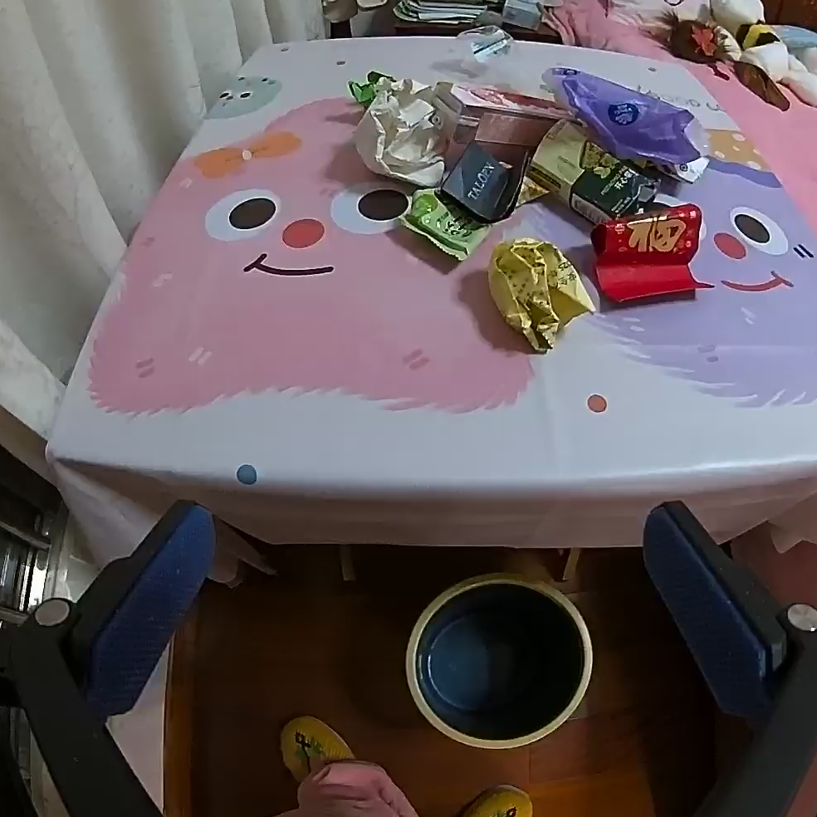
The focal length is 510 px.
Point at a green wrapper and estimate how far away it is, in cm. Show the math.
Location: (446, 225)
Opposite edges: (410, 201), (478, 244)
Size in the image = √((478 − 410)² + (244 − 201)²) = 80 px
Actual size ≈ 6.0 cm
Depth = focal length × actual size / size in the image = 510 × 6.0 / 80 = 38.2 cm
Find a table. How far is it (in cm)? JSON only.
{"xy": [342, 447], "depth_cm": 28.7}
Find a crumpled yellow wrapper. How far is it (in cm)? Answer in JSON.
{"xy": [536, 287], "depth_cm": 30.3}
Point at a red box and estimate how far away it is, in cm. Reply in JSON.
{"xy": [649, 243], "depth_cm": 34.0}
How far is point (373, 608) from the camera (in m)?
0.813
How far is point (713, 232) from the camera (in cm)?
39.5
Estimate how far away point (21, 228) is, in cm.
29.6
